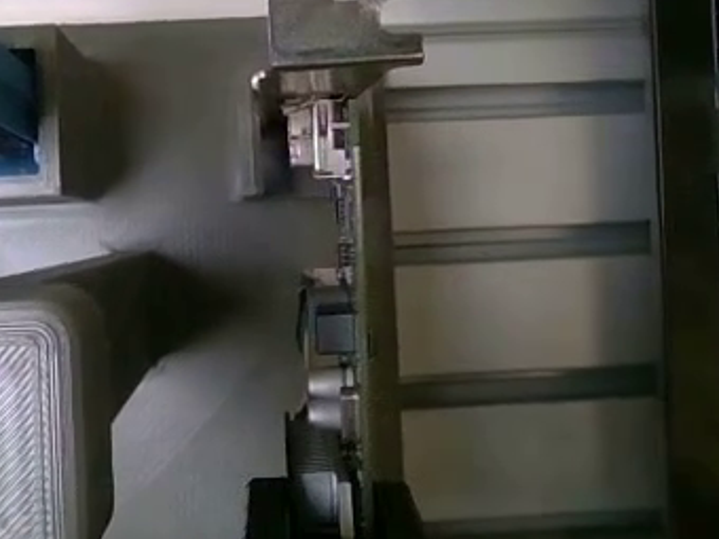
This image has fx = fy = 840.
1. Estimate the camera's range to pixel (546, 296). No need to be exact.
roughly 23 centimeters
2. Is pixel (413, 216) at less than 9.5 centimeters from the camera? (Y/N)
N
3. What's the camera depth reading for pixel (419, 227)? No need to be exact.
roughly 23 centimeters
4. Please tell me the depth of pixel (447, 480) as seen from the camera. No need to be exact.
roughly 23 centimeters
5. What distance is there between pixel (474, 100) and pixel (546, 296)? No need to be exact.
roughly 6 centimeters
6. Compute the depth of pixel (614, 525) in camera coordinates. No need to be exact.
roughly 24 centimeters
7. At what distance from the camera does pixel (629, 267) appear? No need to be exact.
roughly 24 centimeters
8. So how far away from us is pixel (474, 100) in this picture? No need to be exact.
roughly 23 centimeters
